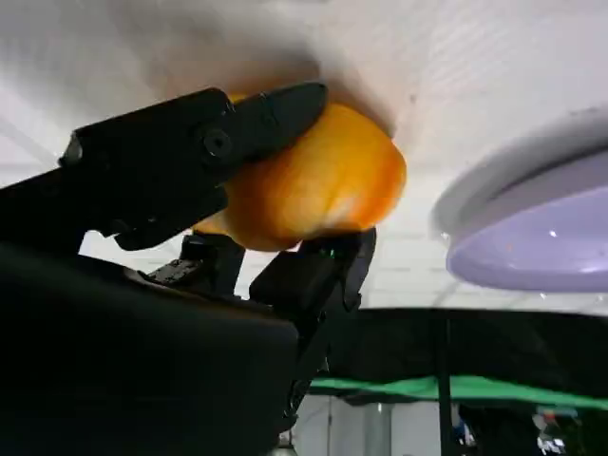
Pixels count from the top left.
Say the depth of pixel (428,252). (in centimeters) About 28.6 centimeters
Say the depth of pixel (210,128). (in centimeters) About 8.2 centimeters
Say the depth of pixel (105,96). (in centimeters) About 14.0 centimeters
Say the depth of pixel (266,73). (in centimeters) About 12.4 centimeters
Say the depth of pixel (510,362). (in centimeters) About 75.9 centimeters
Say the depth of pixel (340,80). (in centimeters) About 12.5 centimeters
